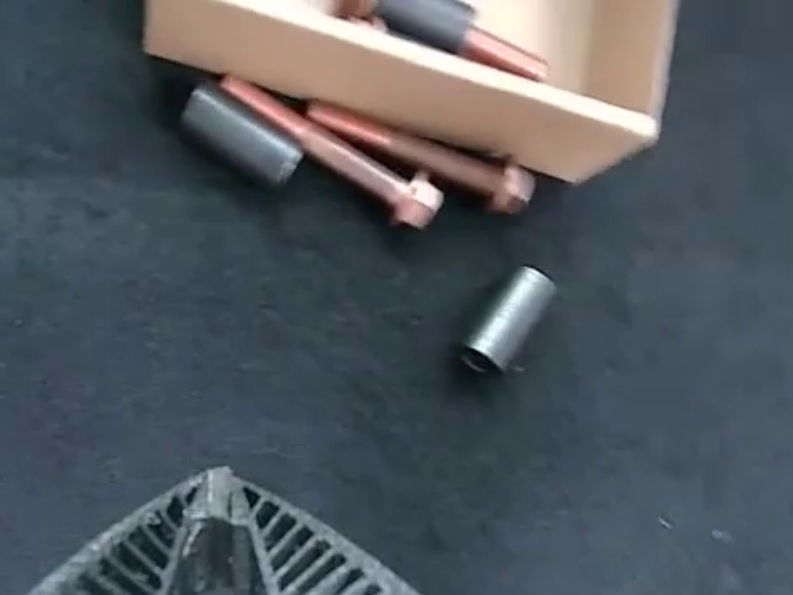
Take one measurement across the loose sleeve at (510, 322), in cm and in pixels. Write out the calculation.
Physical size ≈ 1.6 cm
Edges: (487, 307), (529, 334)
Apparent size = sqrt((529 - 487)^2 + (334 - 307)^2) = 50 px
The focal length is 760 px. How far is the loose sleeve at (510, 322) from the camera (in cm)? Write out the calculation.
Depth = focal length * physical size / apparent size = 760 * 1.6 / 50 = 24.3 cm
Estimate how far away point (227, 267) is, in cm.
22.7
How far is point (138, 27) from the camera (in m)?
0.230
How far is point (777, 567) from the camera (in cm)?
26.3
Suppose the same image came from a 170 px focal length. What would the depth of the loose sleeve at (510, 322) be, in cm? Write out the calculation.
Depth = focal length * physical size / apparent size = 170 * 1.6 / 50 = 5.4 cm
